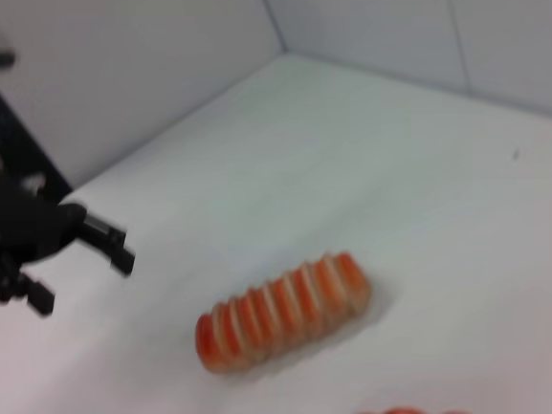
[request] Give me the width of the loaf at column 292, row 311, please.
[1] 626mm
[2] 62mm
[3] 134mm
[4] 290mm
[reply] 2
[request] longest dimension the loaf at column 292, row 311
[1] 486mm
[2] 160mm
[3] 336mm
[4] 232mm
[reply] 2
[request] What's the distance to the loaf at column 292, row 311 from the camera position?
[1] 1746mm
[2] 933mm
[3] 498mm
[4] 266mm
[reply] 3
